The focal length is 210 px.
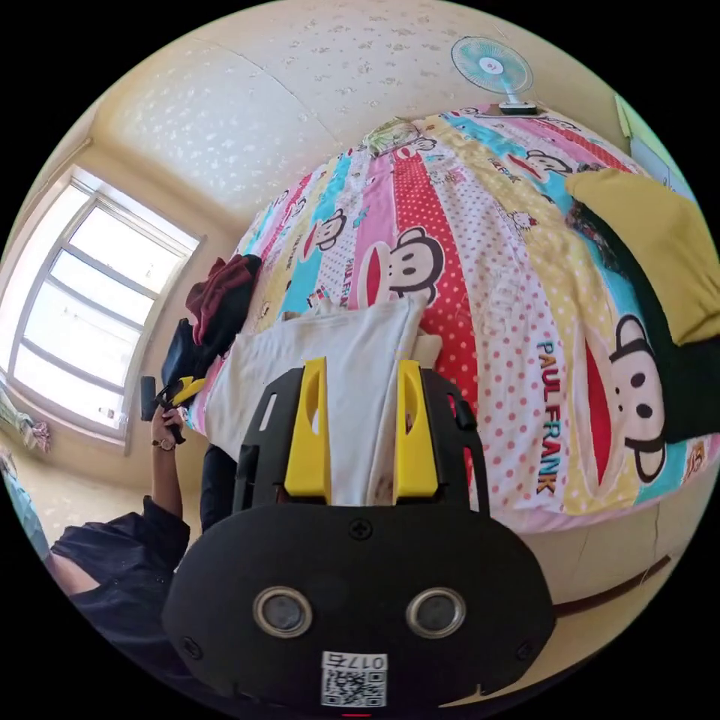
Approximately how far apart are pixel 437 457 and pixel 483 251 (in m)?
0.32

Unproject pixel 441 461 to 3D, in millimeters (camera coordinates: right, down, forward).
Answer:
(28, 33, 66)

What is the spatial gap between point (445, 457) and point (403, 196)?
0.56 metres

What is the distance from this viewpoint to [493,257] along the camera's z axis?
0.25m

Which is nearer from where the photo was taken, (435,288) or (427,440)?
(427,440)

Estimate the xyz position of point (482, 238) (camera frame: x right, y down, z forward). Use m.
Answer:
(0.190, -0.200, 0.261)

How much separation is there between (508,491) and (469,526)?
0.586 feet

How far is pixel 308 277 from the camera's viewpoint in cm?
49.1

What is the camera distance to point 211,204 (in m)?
1.12

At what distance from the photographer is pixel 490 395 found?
199 mm

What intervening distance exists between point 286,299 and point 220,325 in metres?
0.27

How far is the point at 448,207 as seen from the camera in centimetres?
31.7

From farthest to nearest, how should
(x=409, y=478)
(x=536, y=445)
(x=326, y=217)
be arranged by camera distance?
1. (x=326, y=217)
2. (x=536, y=445)
3. (x=409, y=478)

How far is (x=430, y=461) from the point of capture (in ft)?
0.22

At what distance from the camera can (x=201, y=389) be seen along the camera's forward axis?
655 mm

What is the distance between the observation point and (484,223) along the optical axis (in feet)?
0.87

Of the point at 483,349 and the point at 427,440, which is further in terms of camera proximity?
the point at 483,349

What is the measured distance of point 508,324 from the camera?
0.698 feet

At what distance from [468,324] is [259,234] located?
49.81 inches

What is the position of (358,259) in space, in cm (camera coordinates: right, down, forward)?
(-0.6, -22.7, 40.9)

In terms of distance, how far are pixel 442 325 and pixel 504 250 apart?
15.8cm

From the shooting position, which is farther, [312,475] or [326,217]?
[326,217]

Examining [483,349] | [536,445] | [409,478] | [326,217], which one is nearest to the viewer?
[409,478]
